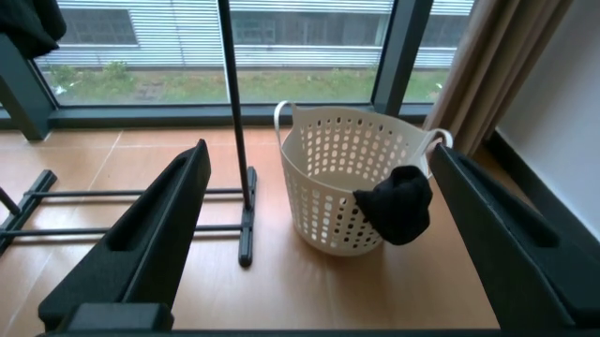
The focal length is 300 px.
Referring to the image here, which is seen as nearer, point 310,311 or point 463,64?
point 310,311

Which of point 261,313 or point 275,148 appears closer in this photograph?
point 261,313

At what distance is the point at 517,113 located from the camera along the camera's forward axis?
1187mm

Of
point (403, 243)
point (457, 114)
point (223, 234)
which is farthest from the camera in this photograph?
point (457, 114)

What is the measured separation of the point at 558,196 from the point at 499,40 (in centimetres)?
57.2

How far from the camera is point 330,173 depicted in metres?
1.101

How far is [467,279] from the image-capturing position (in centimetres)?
88.5

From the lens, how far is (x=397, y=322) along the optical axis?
30.64 inches

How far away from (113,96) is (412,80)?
1357 millimetres

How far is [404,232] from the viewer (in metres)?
0.693

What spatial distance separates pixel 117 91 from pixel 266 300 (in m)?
1.127

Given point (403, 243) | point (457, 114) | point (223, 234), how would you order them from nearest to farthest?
point (403, 243)
point (223, 234)
point (457, 114)

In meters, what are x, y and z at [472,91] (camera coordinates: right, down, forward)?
(0.645, -0.291, 1.112)

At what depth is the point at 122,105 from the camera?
136.3cm

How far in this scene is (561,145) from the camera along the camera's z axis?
3.335ft

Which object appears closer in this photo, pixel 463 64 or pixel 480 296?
pixel 480 296

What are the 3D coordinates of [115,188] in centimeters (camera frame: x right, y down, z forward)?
(-65.8, 7.0, 107.7)

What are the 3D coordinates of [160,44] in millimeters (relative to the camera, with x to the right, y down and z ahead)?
(-562, -511, 1220)

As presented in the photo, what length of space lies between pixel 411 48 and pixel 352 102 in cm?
38.4

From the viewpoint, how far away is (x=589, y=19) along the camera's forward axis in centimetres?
93.1

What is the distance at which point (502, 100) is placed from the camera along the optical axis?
1180 mm

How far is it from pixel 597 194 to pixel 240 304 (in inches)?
43.83

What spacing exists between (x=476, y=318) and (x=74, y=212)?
49.75 inches
